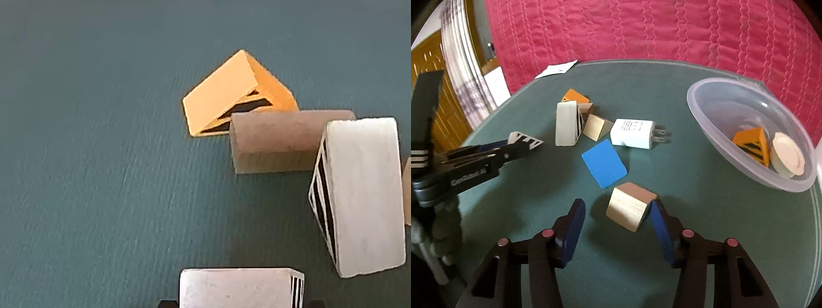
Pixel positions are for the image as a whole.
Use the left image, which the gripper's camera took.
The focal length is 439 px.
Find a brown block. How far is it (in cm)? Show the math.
Position in the image: (287, 140)
Opposite edges: (291, 110), (294, 172)
Span in the image = sqrt((294 - 291)^2 + (172 - 110)^2) = 62 px
True span: about 2.8 cm
Distance from the camera = focal length * true span / span in the image = 439 * 2.8 / 62 = 19.8 cm
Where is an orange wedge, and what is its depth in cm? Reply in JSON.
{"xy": [236, 90], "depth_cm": 19.3}
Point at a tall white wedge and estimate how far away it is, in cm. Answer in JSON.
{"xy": [365, 197], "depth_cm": 15.6}
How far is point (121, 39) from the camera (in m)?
0.260
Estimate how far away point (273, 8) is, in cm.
30.4
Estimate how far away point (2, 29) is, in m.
0.270
